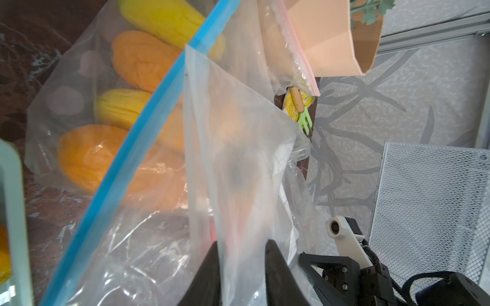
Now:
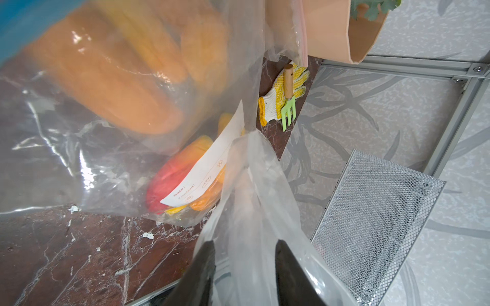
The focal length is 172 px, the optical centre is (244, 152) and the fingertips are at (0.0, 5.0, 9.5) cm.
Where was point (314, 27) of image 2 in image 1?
[317, 59]
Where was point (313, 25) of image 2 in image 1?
[316, 58]
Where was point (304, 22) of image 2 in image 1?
[305, 57]
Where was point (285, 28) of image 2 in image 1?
[288, 67]
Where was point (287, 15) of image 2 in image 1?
[287, 56]
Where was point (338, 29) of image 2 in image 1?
[343, 56]
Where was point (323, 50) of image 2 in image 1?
[330, 72]
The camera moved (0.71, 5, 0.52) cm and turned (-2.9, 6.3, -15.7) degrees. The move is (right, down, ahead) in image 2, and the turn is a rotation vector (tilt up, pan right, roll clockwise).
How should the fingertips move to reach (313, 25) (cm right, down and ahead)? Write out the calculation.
Same point in image 1: (316, 58)
Lens distortion: small
Corrected for the turn = (316, 58) rotated by (2.9, -6.3, 15.7) degrees = (319, 71)
Disparity in y = 71 - 25 = 46 px
Pixels from centre = 71 - 152 = -81 px
Depth = (focal length × move down - pixels from centre × move ahead) / disparity = (172 × 5 - (-81) × 0.52) / 46 = (860 - (-42.12)) / 46 = 902.12 / 46 = 19.6 cm
Right of the camera ≈ 8.0 cm
Down from the camera ≈ -13.6 cm
From the fingertips = (right, down, depth) - fingertips = (8.0, -13.6, 19.6) - (0.0, 5.0, 9.5) = (8.0, -18.6, 10.1) cm
Between the fingers? no
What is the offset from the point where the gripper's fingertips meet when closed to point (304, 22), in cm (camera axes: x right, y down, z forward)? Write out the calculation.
Same point in image 1: (305, 57)
Lens distortion: small
Corrected for the turn = (305, 57) rotated by (2.9, -6.3, 15.7) degrees = (310, 67)
Disparity in y = 67 - 22 = 45 px
Pixels from centre = 67 - 152 = -85 px
Depth = (focal length × move down - pixels from centre × move ahead) / disparity = (172 × 5 - (-85) × 0.52) / 45 = (860 - (-44.2)) / 45 = 904.2 / 45 = 20.1 cm
Right of the camera ≈ 7.1 cm
Down from the camera ≈ -14.2 cm
From the fingertips = (right, down, depth) - fingertips = (7.1, -14.2, 20.1) - (0.0, 5.0, 9.5) = (7.1, -19.2, 10.6) cm
Between the fingers? no
